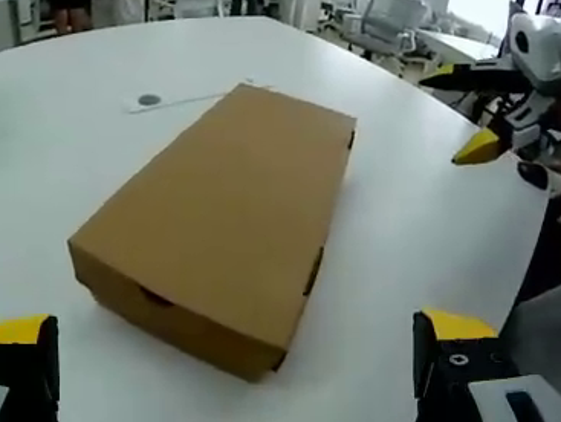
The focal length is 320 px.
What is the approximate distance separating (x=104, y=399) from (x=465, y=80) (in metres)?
0.473

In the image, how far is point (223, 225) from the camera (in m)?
0.220

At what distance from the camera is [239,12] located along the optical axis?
317.4cm

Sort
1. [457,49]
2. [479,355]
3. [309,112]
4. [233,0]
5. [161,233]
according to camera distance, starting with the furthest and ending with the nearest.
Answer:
[233,0]
[457,49]
[309,112]
[161,233]
[479,355]

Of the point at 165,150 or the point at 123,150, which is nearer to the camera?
the point at 165,150

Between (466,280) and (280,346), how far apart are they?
0.942 ft

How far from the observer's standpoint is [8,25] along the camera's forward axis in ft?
5.584

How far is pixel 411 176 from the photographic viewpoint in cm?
47.3

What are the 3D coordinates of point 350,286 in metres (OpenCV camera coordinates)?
(0.071, 0.076, 0.314)

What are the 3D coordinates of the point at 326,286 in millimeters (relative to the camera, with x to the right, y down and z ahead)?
(46, 74, 310)

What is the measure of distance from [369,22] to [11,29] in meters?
3.526

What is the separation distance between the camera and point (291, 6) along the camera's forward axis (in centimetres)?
319.5

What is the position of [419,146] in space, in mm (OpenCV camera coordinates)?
(260, -112, 550)

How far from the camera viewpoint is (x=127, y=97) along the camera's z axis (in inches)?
19.61

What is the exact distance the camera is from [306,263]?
0.211 meters

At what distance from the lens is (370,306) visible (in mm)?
300

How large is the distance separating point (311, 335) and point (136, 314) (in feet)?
0.481

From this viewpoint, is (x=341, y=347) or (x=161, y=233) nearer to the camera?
(x=161, y=233)

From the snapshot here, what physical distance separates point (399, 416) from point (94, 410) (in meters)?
0.244

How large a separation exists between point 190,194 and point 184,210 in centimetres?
1.6

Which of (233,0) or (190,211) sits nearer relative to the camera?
(190,211)

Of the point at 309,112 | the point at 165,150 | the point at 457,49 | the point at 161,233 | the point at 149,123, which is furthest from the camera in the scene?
the point at 457,49

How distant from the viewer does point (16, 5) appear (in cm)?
176.5
